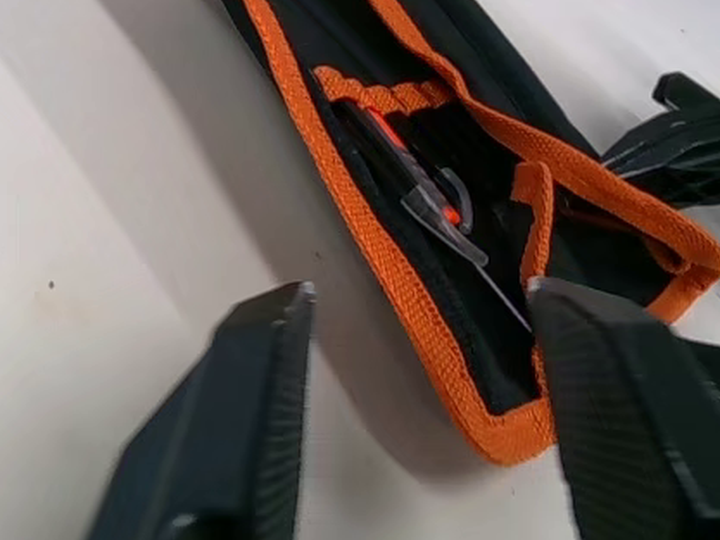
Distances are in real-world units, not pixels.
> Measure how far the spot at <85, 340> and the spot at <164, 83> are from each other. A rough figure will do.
They're about 0.08 metres apart.
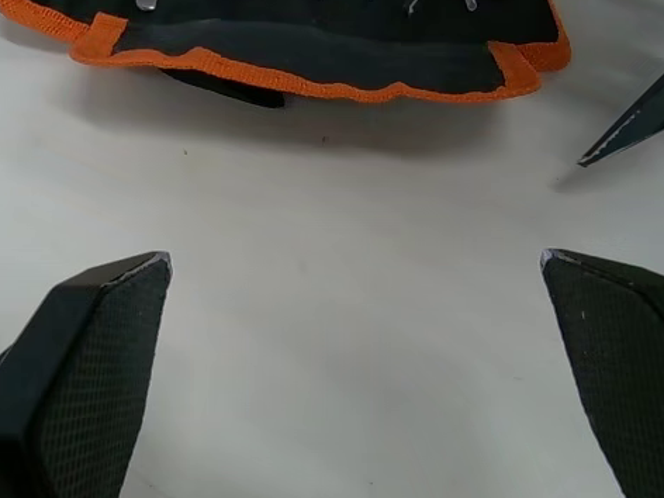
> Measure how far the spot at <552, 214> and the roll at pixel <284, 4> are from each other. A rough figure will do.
They're about 0.12 metres apart.
